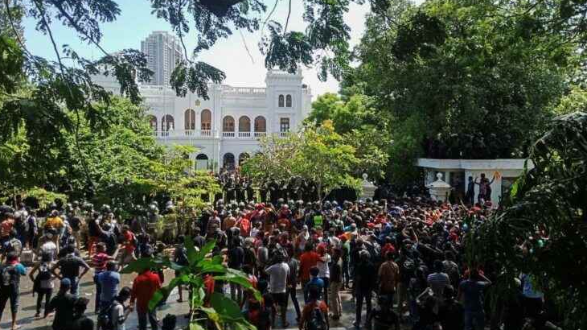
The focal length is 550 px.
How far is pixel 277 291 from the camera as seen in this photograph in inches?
324

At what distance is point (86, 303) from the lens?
595 cm

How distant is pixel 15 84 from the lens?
4950 millimetres

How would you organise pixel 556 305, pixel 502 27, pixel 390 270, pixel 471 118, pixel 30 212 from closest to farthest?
pixel 556 305 < pixel 390 270 < pixel 502 27 < pixel 30 212 < pixel 471 118

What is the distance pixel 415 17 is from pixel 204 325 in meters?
4.16

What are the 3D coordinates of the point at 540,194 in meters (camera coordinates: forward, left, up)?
(3.71, -1.67, -0.20)

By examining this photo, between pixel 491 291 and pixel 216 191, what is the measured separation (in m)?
13.1

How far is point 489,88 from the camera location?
22.7m

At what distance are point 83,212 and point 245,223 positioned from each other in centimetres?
405

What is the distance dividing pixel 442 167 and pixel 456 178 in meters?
0.96

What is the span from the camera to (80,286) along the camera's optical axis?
10630 mm

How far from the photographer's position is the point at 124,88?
210 inches

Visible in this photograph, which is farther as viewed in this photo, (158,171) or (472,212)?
(158,171)

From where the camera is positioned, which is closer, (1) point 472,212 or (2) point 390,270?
(1) point 472,212

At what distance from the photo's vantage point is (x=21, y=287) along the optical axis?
10578 millimetres

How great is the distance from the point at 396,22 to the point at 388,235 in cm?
602

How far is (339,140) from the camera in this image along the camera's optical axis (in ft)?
77.4

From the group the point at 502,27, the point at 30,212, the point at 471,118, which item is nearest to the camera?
the point at 502,27

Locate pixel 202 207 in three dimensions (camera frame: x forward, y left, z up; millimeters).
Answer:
(15333, 2549, -1179)

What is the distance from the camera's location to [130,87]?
17.5 feet

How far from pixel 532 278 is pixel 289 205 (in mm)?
13171

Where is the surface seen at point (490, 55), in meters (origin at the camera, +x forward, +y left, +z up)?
(10.62, -3.81, 2.12)

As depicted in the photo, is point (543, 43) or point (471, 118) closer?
point (543, 43)
